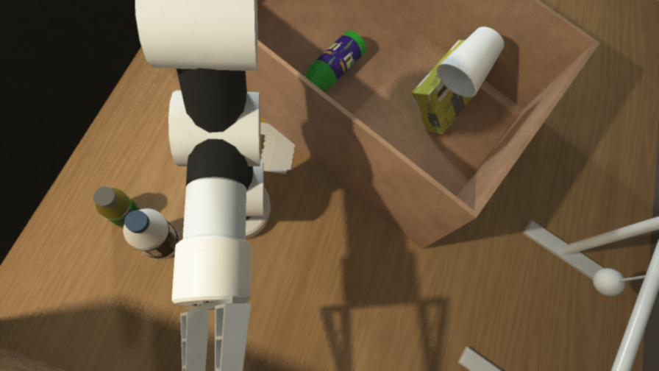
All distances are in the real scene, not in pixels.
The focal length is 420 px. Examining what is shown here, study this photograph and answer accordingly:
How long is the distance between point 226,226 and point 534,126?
47.5 cm

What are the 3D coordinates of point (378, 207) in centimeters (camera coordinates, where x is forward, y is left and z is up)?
(76.5, -8.9, -3.9)

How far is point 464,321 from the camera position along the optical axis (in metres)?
0.74

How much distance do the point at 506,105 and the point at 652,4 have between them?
0.54 meters

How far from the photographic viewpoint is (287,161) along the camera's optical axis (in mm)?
798

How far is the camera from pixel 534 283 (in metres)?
0.78

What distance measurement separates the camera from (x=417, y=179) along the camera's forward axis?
1.962 ft

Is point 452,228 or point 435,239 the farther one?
point 435,239

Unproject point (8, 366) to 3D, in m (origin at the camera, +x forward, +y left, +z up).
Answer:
(0.556, 0.423, -0.238)

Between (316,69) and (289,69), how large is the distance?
20.7 centimetres

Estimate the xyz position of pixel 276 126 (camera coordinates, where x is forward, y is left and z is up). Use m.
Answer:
(0.805, 0.100, 0.111)

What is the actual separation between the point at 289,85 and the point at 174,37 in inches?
12.10

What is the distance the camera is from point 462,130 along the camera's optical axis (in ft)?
2.84

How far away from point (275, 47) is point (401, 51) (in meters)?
0.27

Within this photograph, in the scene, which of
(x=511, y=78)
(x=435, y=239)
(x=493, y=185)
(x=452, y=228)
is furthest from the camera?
(x=511, y=78)

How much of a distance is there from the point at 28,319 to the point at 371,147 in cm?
59.4

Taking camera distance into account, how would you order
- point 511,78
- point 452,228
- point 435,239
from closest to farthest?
point 452,228 < point 435,239 < point 511,78

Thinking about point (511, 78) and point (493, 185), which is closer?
point (493, 185)

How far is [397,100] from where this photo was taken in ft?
2.86

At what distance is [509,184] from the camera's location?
0.84m

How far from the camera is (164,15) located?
13.28 inches

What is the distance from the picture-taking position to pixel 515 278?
779mm

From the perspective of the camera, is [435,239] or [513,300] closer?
[435,239]
